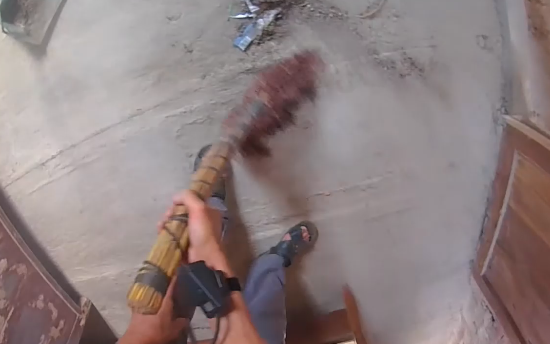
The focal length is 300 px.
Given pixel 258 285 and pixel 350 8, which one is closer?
pixel 350 8

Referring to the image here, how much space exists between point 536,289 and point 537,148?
0.517 meters

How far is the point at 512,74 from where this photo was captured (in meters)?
0.794

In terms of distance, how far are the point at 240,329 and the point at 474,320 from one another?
162.5 centimetres

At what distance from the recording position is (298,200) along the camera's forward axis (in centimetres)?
102.2

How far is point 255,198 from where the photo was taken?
1005mm

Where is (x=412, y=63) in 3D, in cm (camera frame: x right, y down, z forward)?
(42.4, -34.8, 82.3)

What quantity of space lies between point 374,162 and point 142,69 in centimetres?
79.6

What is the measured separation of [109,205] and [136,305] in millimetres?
781

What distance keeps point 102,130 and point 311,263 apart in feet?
3.000

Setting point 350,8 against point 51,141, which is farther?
point 51,141

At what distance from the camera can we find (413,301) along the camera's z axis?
1.364m

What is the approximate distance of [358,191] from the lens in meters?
1.040

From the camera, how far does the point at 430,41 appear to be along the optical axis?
79.1 centimetres

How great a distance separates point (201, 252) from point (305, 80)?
0.575 meters

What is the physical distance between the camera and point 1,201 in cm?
83.3

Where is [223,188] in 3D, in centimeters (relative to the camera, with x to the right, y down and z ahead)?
(-15.7, 5.0, 91.4)

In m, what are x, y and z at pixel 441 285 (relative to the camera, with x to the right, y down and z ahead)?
(0.892, 0.570, 1.326)

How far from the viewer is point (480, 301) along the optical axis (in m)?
1.197

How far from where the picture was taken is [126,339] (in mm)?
379
